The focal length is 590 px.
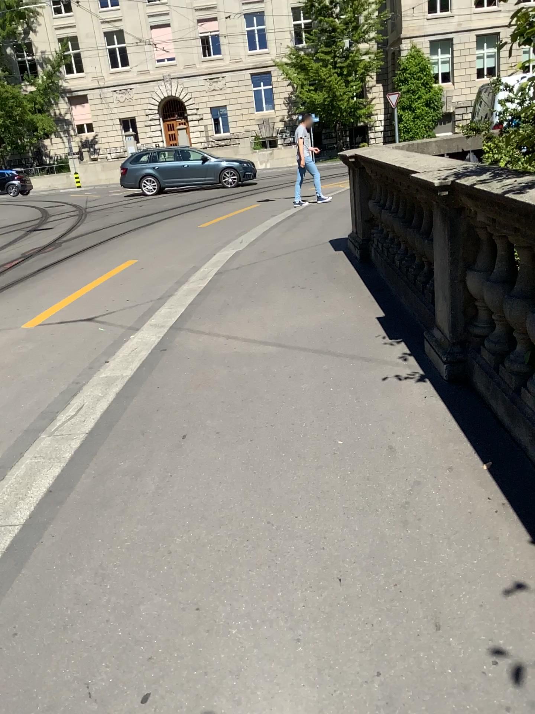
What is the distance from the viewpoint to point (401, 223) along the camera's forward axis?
4672mm

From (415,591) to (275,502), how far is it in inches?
28.0

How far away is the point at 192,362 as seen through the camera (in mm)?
3945

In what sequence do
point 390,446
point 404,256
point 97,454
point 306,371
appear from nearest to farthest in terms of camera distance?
1. point 390,446
2. point 97,454
3. point 306,371
4. point 404,256

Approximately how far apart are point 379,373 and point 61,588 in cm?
206

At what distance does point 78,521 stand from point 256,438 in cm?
90

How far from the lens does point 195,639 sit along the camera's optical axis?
5.89 feet

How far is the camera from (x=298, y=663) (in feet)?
5.44

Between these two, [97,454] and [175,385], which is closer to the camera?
[97,454]

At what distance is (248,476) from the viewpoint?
2.59 meters

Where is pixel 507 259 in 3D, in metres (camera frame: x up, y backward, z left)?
(0.45, -2.78, -1.12)

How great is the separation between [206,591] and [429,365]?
6.17 ft

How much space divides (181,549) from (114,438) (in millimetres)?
1035

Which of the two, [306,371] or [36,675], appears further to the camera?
[306,371]

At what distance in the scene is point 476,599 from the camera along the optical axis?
178 cm

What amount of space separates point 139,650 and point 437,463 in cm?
137

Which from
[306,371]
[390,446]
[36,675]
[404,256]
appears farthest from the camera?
[404,256]

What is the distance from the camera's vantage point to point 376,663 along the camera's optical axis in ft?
5.33

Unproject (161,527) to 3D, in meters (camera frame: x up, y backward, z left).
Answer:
(-0.68, -2.34, 0.42)

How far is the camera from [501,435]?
2.61m

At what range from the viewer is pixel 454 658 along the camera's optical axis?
1.61 meters

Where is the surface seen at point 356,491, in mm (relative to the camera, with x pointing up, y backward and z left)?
(-547, -2391, -355)
